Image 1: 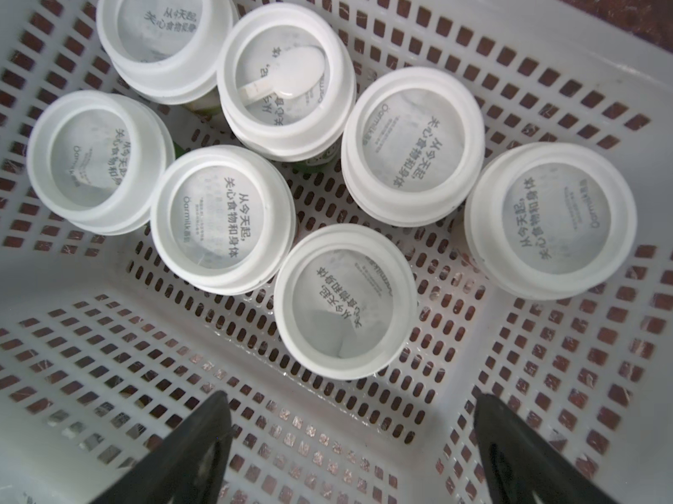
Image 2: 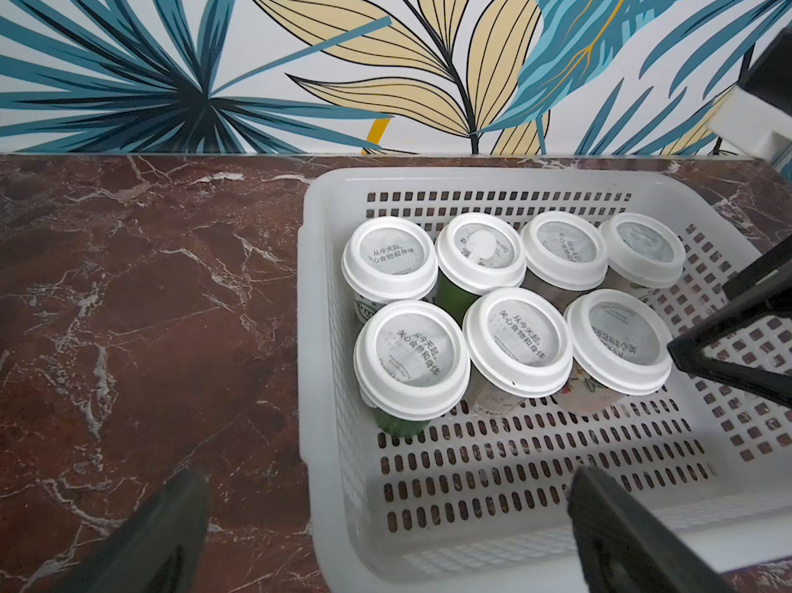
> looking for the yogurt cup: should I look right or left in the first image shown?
left
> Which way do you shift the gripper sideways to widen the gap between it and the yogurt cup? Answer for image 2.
left
